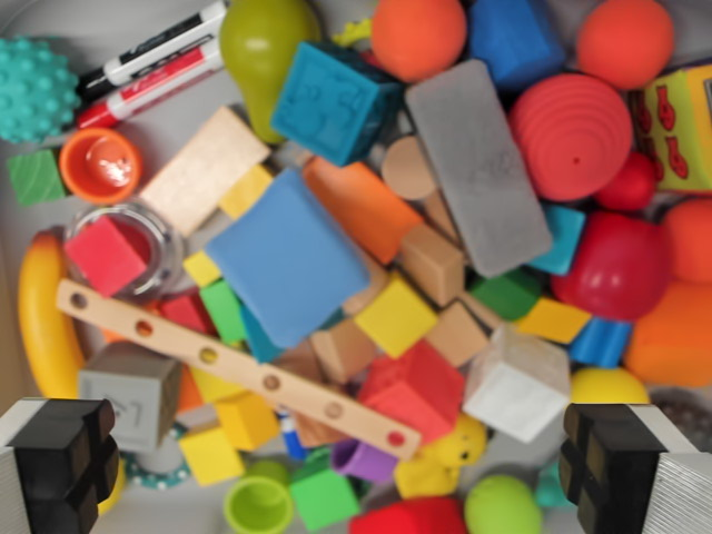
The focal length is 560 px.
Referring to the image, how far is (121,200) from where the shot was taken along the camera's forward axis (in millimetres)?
421

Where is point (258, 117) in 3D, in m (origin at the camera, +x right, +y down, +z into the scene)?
(-0.071, -0.102, 0.384)

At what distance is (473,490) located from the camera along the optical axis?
47.4 centimetres

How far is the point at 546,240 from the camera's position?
362mm

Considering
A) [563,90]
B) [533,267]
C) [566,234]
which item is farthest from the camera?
[533,267]

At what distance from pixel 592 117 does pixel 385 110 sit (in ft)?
0.42

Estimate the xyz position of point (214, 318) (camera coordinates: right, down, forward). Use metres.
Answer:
(-0.107, 0.036, 0.406)

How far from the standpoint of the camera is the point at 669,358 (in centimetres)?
42.7

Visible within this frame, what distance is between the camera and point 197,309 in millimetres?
414

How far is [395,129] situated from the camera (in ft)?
1.34

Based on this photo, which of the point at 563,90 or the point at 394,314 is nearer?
the point at 563,90

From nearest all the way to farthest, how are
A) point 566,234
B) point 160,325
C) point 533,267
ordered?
point 566,234 < point 160,325 < point 533,267

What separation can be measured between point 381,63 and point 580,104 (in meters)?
0.13

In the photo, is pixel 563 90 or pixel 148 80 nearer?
pixel 563 90

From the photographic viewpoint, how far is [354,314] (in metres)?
0.42

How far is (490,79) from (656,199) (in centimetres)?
18.8

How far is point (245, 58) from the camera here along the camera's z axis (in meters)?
0.35

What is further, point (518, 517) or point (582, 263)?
point (518, 517)

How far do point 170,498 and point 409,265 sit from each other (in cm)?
29.1

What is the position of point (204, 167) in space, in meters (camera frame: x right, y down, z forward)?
(-0.113, -0.071, 0.401)

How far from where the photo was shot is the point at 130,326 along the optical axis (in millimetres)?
412

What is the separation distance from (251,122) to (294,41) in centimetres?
6.9

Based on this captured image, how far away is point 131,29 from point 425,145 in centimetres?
22.7
